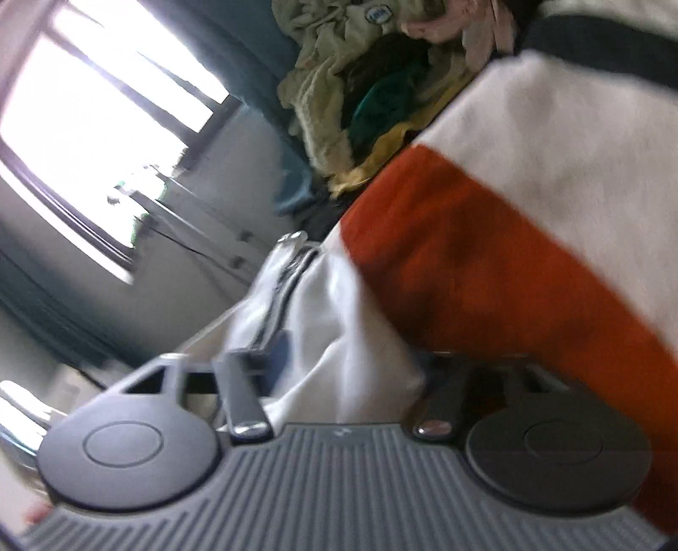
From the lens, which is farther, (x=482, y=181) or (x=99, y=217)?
(x=99, y=217)

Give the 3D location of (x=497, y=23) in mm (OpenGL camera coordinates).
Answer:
(420, 663, -600)

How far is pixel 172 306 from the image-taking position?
146.6 centimetres

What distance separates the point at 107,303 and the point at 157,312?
1.077ft

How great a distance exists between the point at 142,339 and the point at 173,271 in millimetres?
501

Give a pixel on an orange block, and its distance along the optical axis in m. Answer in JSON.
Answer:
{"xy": [487, 263], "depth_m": 0.151}

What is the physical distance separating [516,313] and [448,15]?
949 millimetres

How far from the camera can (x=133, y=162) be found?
128.5 centimetres

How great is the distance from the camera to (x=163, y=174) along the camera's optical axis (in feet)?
3.75

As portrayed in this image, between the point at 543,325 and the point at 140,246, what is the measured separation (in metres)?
1.71

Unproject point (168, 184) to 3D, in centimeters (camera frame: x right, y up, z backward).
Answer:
(-75.0, 34.1, -116.4)

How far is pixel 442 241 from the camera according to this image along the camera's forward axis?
174mm

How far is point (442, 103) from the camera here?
0.75 meters

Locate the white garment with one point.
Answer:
(339, 331)

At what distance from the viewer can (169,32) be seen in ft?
2.84

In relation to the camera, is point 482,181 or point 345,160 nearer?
point 482,181

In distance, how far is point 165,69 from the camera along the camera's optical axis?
1.10m

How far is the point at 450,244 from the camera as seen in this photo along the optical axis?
170 mm
